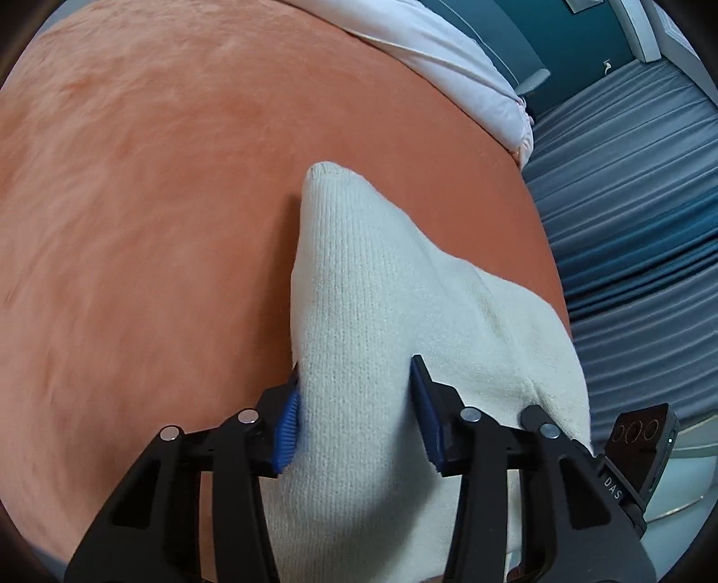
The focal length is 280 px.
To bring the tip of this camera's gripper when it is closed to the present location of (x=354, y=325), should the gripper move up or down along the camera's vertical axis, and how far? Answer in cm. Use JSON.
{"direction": "up", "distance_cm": 2.1}

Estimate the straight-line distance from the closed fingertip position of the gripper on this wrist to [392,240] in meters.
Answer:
0.08

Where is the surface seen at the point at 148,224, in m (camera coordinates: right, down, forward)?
(-0.145, -0.047, 0.146)

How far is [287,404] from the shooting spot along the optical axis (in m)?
0.09

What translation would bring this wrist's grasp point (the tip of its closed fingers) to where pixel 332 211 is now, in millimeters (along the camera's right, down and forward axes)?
(-15, -83, 29)

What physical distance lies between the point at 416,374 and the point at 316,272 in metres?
0.07

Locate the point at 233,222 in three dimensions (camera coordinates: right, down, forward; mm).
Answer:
(-94, -54, 189)

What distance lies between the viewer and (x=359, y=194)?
17.5 centimetres

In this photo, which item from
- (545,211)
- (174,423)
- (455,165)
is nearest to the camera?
(174,423)

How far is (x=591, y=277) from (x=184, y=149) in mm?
1805

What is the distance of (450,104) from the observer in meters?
0.77

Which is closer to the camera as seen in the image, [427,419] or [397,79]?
[427,419]

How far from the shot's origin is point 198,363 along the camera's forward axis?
147 millimetres

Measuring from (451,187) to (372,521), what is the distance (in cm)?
51.6

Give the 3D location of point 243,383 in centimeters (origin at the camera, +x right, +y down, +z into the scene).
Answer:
(-7.4, 5.9, 16.2)

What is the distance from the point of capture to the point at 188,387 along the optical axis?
138 millimetres

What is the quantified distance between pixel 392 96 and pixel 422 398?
0.59m

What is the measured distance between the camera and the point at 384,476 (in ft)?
0.30

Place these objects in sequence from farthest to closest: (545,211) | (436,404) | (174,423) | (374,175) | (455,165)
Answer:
(545,211)
(455,165)
(374,175)
(174,423)
(436,404)

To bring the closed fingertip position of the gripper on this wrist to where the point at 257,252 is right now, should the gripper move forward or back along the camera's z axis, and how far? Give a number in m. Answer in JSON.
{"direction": "forward", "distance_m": 0.065}

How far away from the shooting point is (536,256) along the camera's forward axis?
79.1 centimetres

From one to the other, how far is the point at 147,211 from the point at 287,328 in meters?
0.14

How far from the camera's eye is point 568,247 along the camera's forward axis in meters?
1.31

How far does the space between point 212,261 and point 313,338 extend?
0.348 feet

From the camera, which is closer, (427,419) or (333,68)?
(427,419)

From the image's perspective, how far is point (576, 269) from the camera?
4.117ft
